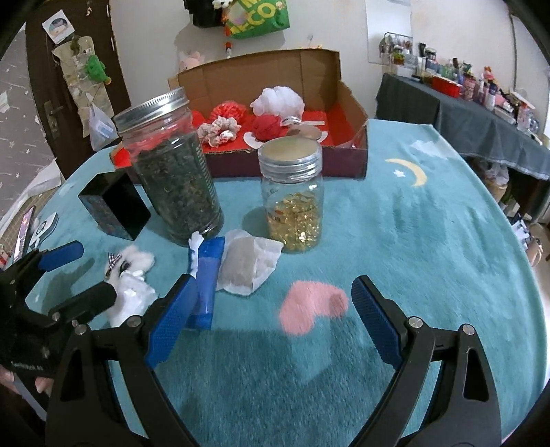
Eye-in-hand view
Is the width of the white paper pouch at x=249, y=260 small enough for fingers that open to 90 millimeters? Answer: yes
To put the white paper pouch at x=249, y=260 where the blue cloth at x=438, y=247 is, should it go right or left in the photo? Answer: right
The blue cloth at x=438, y=247 is fixed. To meet it, should the cardboard box at x=310, y=72 go farther from the camera or closer to the camera? Reply with one of those two words. Answer: closer
The blue tube at x=210, y=250 is where the blue cloth at x=438, y=247 has to end up. Which way does it move, left or right? Answer: left
Up or down in the image: which way must the white paper pouch at x=249, y=260 move to reach the cardboard box at x=310, y=72? Answer: up
Relative to where the cardboard box at x=310, y=72 is in the frame, is the blue tube at x=210, y=250 up or down? Answer: down
In the picture, is the cardboard box at x=310, y=72 further left or further right than the blue tube at x=210, y=250? Answer: right
To reach where the cardboard box at x=310, y=72 sits, must the blue tube at x=210, y=250 move closer to the camera or farther from the camera? Answer: farther
